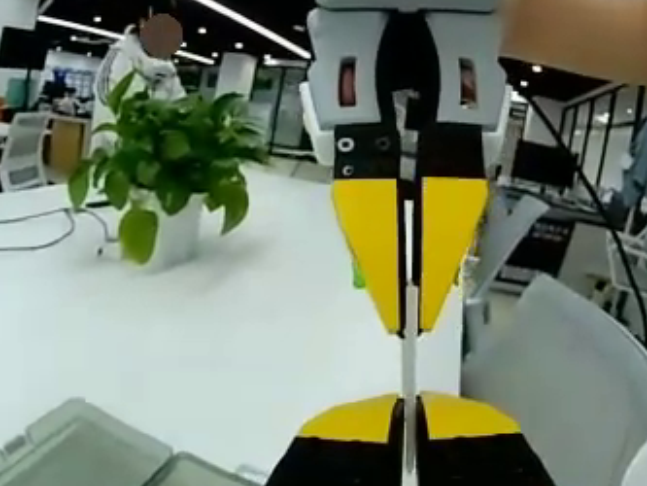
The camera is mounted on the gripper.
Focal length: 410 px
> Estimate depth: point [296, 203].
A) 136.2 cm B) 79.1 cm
A
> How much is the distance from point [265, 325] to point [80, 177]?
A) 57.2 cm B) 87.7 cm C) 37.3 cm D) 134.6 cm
C
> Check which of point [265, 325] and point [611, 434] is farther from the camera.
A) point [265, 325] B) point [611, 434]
A
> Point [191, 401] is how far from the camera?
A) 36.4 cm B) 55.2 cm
A
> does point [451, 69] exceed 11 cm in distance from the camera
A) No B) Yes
B
